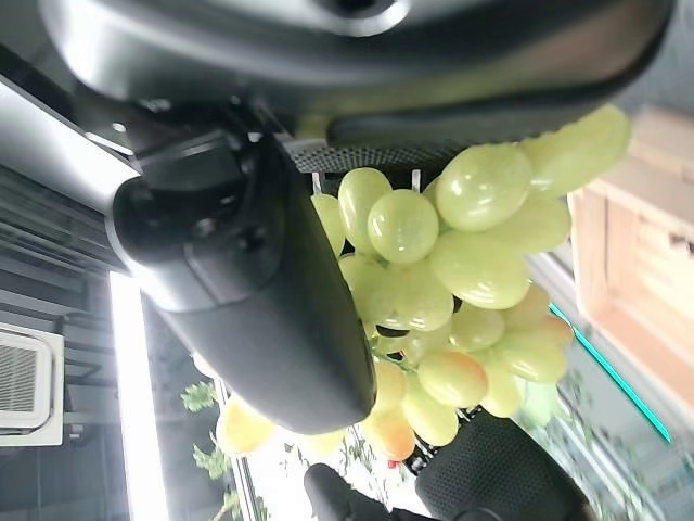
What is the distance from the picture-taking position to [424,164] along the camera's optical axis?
0.370 ft

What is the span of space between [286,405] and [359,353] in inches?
0.92

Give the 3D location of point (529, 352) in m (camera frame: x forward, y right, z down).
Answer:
(0.132, 0.075, 0.033)

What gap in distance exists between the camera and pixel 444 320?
0.108 metres

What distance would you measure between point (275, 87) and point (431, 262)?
6.9 centimetres

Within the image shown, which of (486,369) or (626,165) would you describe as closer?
(486,369)

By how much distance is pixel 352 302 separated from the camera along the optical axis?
0.284ft

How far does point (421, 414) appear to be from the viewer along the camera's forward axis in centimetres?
12.9

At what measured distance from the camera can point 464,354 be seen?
0.123 m

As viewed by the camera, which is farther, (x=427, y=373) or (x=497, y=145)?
(x=427, y=373)

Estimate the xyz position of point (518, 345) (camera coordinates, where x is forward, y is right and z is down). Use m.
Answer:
(0.133, 0.071, 0.030)

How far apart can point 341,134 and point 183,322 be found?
0.049 meters

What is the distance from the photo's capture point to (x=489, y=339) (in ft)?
0.430

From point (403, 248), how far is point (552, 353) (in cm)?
8.4

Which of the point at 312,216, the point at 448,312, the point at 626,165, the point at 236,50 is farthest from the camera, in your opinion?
the point at 626,165

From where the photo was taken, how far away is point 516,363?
0.434ft

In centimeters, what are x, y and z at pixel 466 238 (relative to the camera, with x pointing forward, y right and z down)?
(10.0, 3.8, -1.0)

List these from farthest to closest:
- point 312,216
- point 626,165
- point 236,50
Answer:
point 626,165 > point 312,216 > point 236,50

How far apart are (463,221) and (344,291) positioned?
0.142 feet

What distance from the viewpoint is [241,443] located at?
12.9 centimetres

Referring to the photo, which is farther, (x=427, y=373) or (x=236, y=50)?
(x=427, y=373)

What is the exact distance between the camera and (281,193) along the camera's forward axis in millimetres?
61
